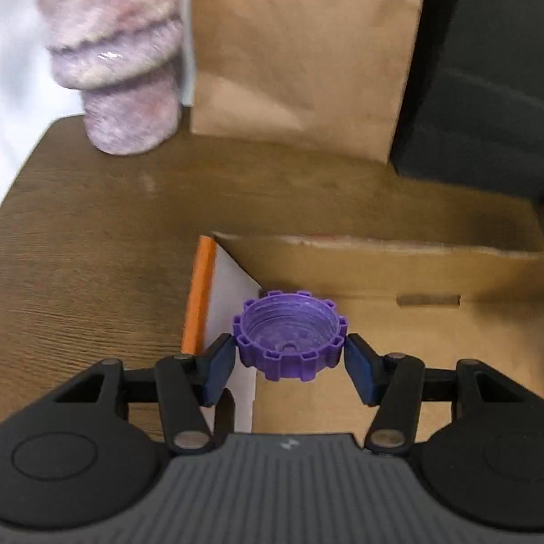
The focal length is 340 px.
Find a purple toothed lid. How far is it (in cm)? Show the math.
Location: (287, 335)
Edges: (234, 335), (344, 335)
Size in pixels = 344 - 234 = 110 px
Actual size ≈ 4.8 cm
Distance from the camera = focal length * actual size / size in pixels = 340 * 4.8 / 110 = 14.8 cm
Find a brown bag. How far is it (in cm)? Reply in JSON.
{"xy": [304, 47], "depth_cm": 25.3}
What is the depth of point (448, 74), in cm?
22.9
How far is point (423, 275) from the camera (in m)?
0.224
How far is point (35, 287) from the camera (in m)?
0.227
